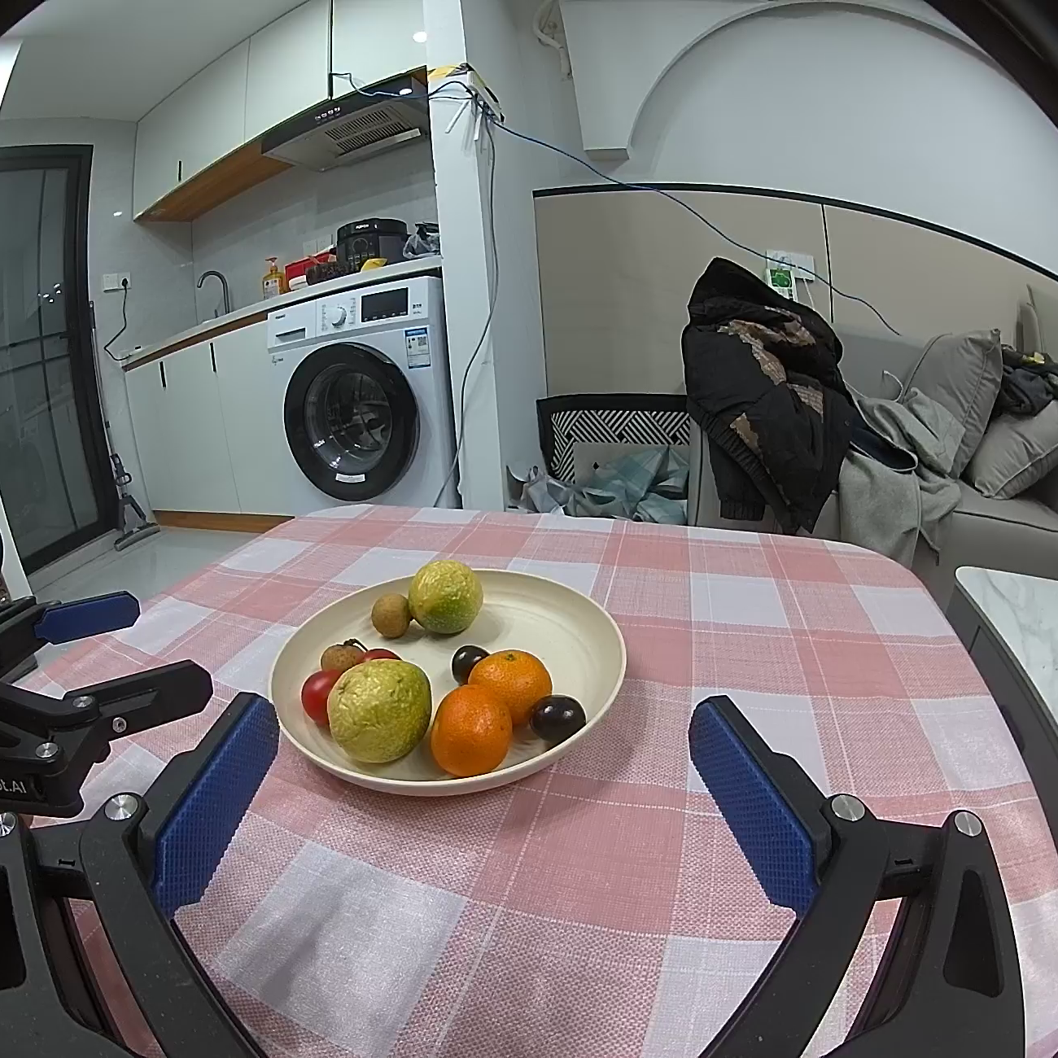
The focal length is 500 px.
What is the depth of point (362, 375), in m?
1.248
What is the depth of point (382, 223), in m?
1.269
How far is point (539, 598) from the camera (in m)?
0.285
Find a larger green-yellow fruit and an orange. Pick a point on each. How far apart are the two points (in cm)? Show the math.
Larger green-yellow fruit: at (444, 596), depth ≈ 25.7 cm
Orange: at (471, 725), depth ≈ 16.9 cm
Gap in the image plane ≈ 4.2 cm
Depth gap = 25.7 - 16.9 = 8.8 cm
Total distance = √(gap in the image plane² + depth gap²) = √(4.2² + 8.8²) = 9.8 cm
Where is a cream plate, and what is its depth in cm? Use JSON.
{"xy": [535, 615], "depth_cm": 28.2}
